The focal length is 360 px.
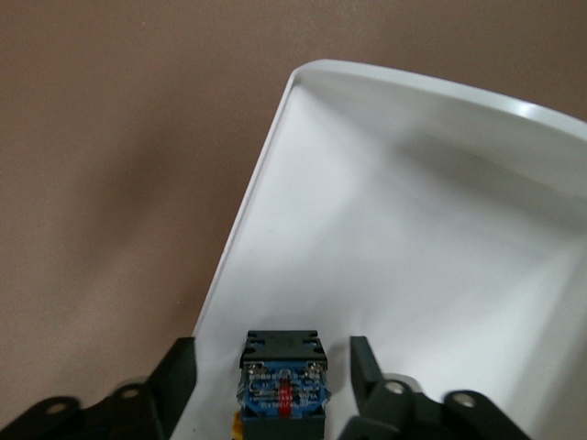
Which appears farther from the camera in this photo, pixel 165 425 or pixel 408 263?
pixel 408 263

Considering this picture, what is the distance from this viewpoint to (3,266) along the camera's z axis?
0.962 feet

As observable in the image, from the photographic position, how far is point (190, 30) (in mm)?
278

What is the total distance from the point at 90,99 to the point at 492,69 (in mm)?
331

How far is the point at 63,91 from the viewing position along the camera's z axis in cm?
27.9

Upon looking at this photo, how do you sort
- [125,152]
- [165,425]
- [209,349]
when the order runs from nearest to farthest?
[165,425] → [209,349] → [125,152]

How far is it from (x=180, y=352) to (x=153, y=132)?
0.673 feet

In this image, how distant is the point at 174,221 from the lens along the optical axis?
29.7 cm

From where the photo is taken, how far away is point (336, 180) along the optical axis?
6.21 inches

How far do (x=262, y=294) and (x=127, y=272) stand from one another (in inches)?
7.45

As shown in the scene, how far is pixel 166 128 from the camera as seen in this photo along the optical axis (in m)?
0.287

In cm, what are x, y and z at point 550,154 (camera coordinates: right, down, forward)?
(8.6, -2.3, 11.9)

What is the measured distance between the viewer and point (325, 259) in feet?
0.535

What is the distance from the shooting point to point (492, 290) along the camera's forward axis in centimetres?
16.6

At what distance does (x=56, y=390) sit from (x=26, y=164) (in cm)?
19.6

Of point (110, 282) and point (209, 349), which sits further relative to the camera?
point (110, 282)

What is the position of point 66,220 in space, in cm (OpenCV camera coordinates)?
(-19.0, -0.1, 29.1)
